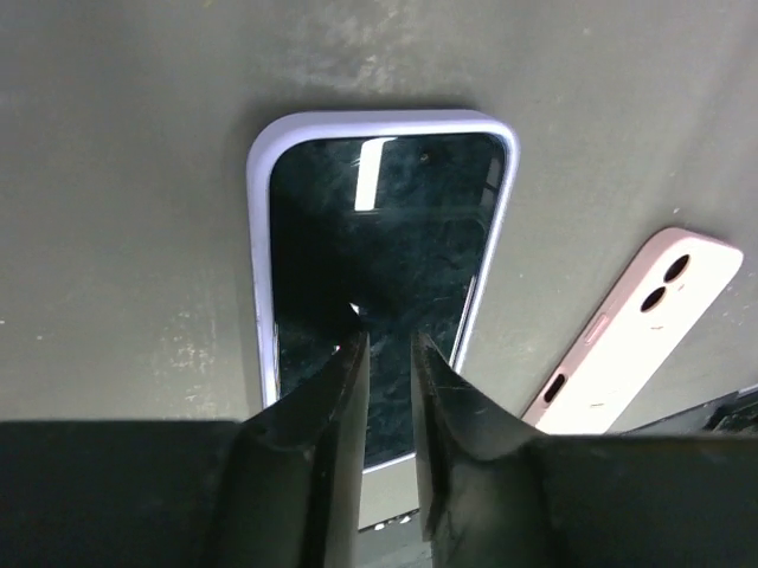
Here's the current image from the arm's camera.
The separation between the fingertips and the phone @ column 682, row 269 measures 15.5 centimetres.
